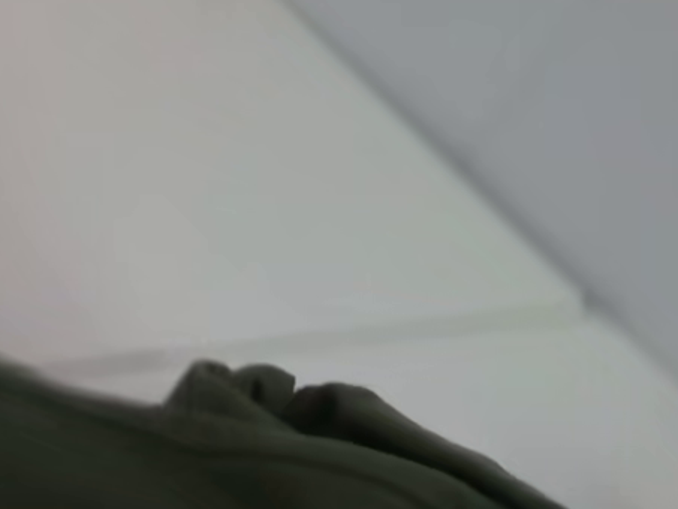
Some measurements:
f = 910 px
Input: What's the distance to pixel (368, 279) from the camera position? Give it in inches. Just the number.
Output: 22.5
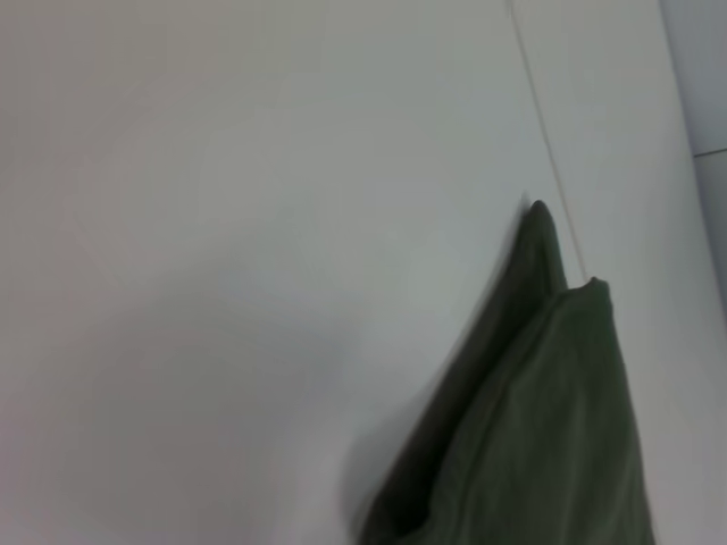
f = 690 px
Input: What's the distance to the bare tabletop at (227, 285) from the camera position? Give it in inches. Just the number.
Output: 6.2
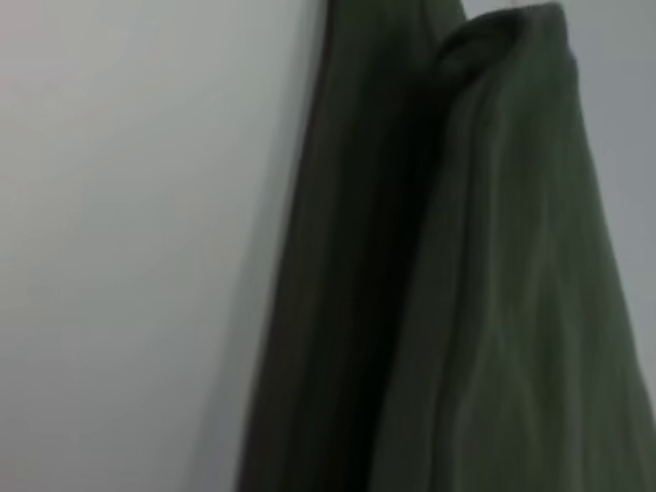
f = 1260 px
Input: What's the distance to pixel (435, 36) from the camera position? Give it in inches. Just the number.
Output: 10.1
